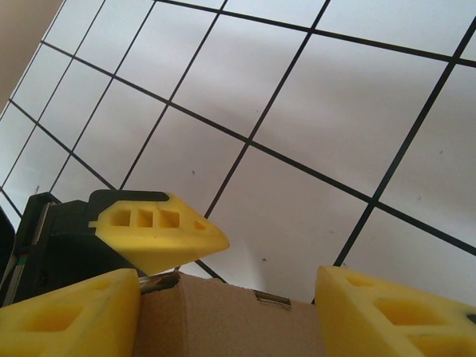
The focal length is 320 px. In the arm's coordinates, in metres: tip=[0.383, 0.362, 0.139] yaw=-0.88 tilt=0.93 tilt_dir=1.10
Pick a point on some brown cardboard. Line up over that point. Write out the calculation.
Brown cardboard: at (200, 317)
Where the gripper would land: (231, 285)
Gap right in the image: about -0.004 m
Gap up in the image: about -0.008 m
Image right, in the arm's axes = (cos(yaw), sin(yaw)) = (cos(-0.88), sin(-0.88)) = (0.637, -0.771)
Image up, in the arm's axes = (-sin(yaw), cos(yaw)) = (0.771, 0.637)
Move = gap right * image right + gap up * image up = -0.004 * (0.637, -0.771) + (-0.008) * (0.771, 0.637) = (-0.009, -0.002) m
Goal = tip + move = (0.383, 0.362) + (-0.009, -0.002) = (0.374, 0.360) m
Distance to move = sqrt((-0.009)^2 + (-0.002)^2) = 0.009 m
Lined up to begin with (within 0.02 m)? 0.009 < 0.02, so yes
